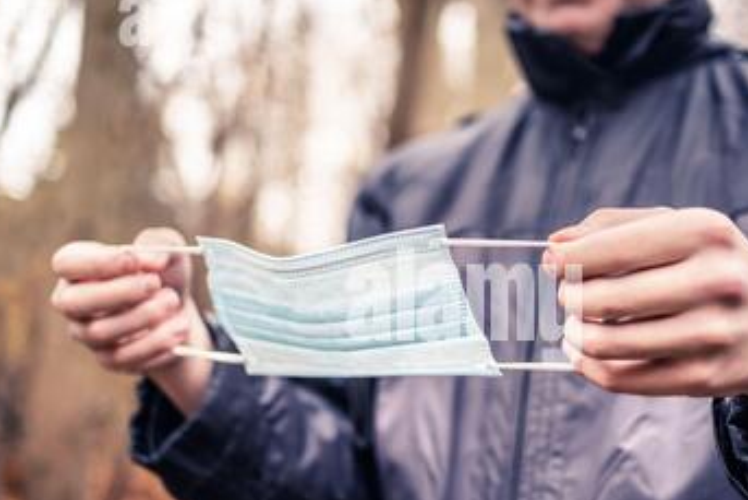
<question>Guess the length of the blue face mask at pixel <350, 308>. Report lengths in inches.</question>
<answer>around 6.6 inches</answer>
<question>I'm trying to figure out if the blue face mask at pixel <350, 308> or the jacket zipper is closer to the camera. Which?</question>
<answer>Closer: the blue face mask</answer>
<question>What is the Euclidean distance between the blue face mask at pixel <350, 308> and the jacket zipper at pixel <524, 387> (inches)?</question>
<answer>My estimate is 9.7 inches.</answer>
